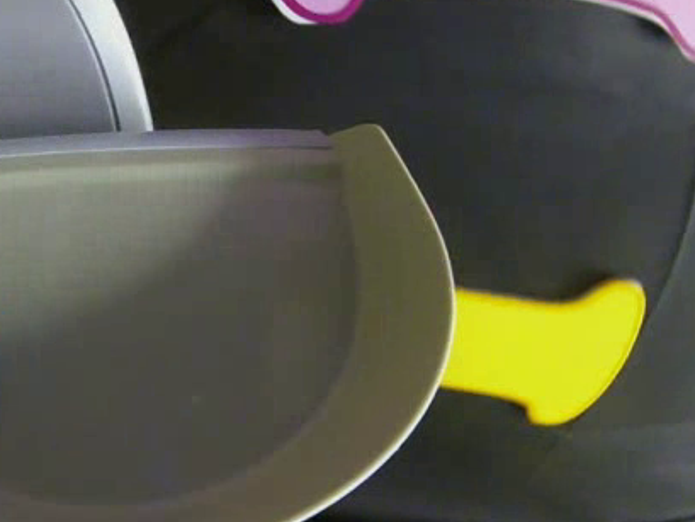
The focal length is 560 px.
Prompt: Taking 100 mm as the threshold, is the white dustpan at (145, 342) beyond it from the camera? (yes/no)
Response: Yes

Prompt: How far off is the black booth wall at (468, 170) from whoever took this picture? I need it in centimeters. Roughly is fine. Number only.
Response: 26

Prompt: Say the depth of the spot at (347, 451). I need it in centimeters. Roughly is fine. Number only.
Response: 14

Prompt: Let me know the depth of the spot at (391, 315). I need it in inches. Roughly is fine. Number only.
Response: 7

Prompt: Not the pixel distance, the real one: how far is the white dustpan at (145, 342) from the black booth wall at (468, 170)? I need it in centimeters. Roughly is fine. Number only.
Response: 18

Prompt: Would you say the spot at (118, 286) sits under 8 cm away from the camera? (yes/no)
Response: No

